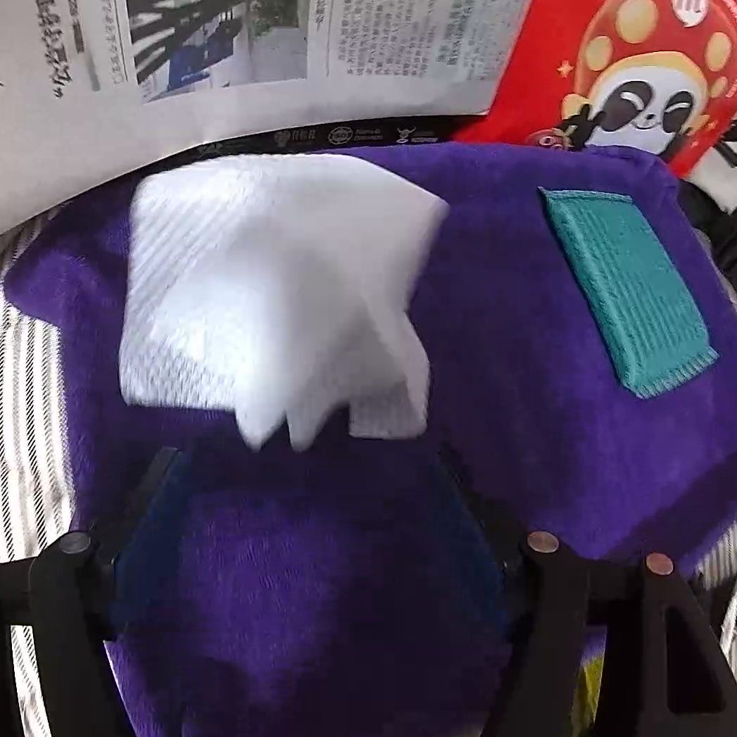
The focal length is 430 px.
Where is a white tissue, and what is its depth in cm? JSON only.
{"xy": [274, 273], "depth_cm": 13.2}
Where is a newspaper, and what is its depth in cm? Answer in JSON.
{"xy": [32, 29], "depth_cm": 8.3}
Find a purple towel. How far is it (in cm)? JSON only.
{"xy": [321, 623], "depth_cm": 12.3}
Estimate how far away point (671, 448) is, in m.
0.158
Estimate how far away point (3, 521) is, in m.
0.128
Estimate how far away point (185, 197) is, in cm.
13.5
